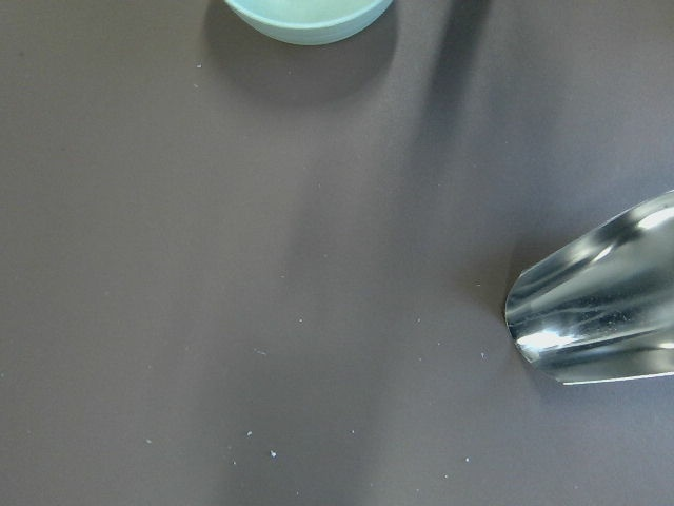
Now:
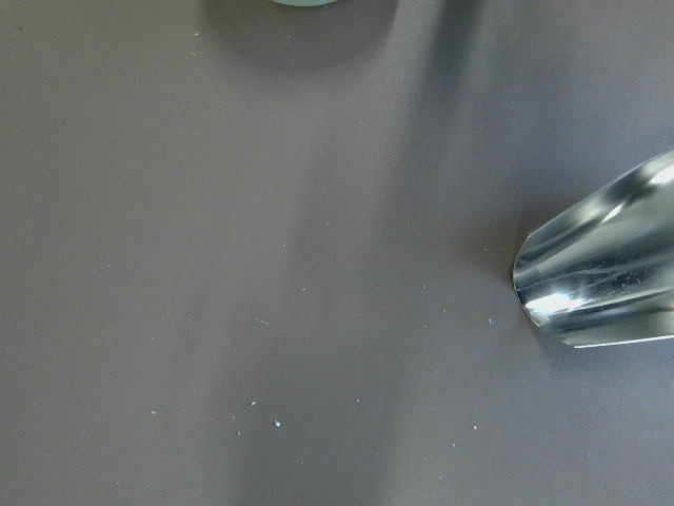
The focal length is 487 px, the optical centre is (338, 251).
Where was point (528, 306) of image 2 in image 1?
[519, 341]
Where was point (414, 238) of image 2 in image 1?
[410, 273]
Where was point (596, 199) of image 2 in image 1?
[587, 240]
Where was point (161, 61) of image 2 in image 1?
[164, 92]
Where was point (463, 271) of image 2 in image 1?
[457, 306]
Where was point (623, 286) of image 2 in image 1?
[611, 324]
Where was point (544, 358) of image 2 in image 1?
[535, 393]
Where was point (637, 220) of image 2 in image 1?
[626, 261]
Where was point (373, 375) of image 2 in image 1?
[368, 407]
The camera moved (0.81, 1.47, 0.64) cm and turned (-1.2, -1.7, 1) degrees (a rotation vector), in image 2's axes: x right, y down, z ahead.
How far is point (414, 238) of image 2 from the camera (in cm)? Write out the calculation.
Same point in image 1: (410, 273)
Lens distortion: small
Corrected for the turn = (410, 273) rotated by (1.2, 1.7, -1) degrees = (425, 261)
Parallax in y = 261 - 238 = 23 px
Pixels from centre = 261 - 251 = 10 px
Depth = (focal length * move down - pixels from centre * move ahead) / parallax = (487 * 1.47 - 10 * 0.64) / 23 = (715.89 - 6.4) / 23 = 709.49 / 23 = 30.8 cm
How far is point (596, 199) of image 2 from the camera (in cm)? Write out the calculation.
Same point in image 1: (587, 240)
Lens distortion: small
Corrected for the turn = (587, 240) rotated by (1.2, 1.7, -1) degrees = (605, 225)
Parallax in y = 225 - 199 = 26 px
Pixels from centre = 225 - 251 = -26 px
Depth = (focal length * move down - pixels from centre * move ahead) / parallax = (487 * 1.47 - (-26) * 0.64) / 26 = (715.89 - (-16.64)) / 26 = 732.53 / 26 = 28.2 cm
